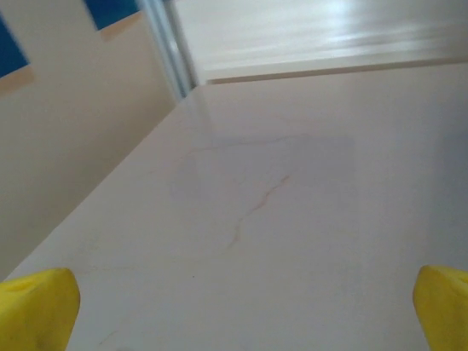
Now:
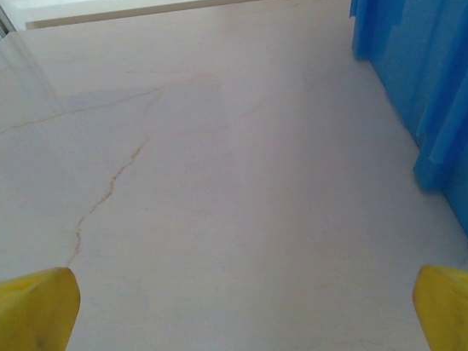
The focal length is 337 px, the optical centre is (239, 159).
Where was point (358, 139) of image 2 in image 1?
out of view
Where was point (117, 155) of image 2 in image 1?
[269, 179]
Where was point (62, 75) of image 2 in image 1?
[231, 118]
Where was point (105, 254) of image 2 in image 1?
[254, 247]
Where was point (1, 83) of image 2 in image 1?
[188, 121]
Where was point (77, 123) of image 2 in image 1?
[240, 153]
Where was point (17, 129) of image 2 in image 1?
[197, 153]
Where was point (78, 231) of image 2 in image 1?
[236, 228]
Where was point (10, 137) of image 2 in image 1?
[192, 158]
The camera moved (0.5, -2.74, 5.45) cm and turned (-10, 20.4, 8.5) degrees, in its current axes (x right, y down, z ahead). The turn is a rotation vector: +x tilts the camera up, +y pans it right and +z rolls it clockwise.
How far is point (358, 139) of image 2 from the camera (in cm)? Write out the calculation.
Match in image 1: out of view, so can't triangulate
Depth by eye ≈ 21.9 cm
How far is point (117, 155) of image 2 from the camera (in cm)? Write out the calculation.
Match in image 1: (269, 179)
Lens distortion: small
Corrected for the turn = (269, 179) rotated by (10, -20.4, -8.5) degrees = (145, 124)
Disparity in y = 124 - 155 = -31 px
Pixels from centre = 124 - 159 = -35 px
Depth = (focal length × move down - pixels from centre × move ahead) / disparity = (337 × (-2.74) - (-35) × 5.45) / (-31) = (-923.38 - (-190.75)) / (-31) = -732.63 / (-31) = 23.6 cm
